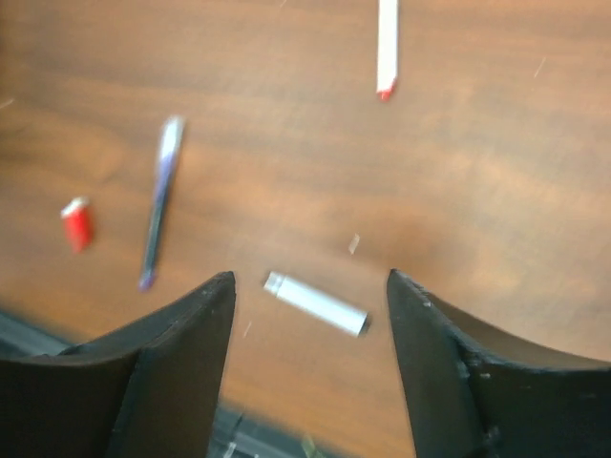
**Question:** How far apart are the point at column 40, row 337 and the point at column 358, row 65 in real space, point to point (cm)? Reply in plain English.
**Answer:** From the point at column 40, row 337 to the point at column 358, row 65 it is 38 cm.

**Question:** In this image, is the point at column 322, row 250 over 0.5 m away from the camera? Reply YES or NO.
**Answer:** NO.

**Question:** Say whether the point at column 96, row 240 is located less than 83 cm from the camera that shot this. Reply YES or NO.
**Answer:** YES.

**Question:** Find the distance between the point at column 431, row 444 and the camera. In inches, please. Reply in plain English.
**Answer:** From where the picture was taken, the point at column 431, row 444 is about 4 in away.

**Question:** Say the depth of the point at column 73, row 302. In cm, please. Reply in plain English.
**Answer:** Relative to the camera, the point at column 73, row 302 sits at a depth of 34 cm.

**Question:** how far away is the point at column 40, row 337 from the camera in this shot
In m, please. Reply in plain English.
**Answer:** The point at column 40, row 337 lies at roughly 0.36 m from the camera.

